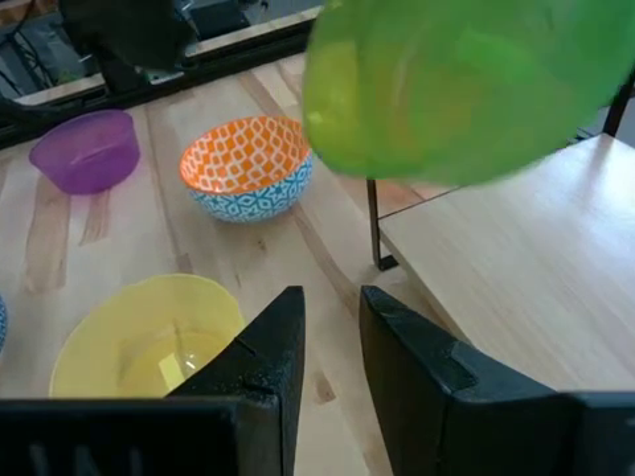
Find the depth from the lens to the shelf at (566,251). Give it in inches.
10.3 in.

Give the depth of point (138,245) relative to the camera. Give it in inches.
15.4 in.

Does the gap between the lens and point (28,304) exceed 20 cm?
Yes.

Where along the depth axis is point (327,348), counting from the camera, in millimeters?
287 mm.

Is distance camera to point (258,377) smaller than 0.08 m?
Yes.

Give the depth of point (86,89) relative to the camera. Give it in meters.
0.651 m.

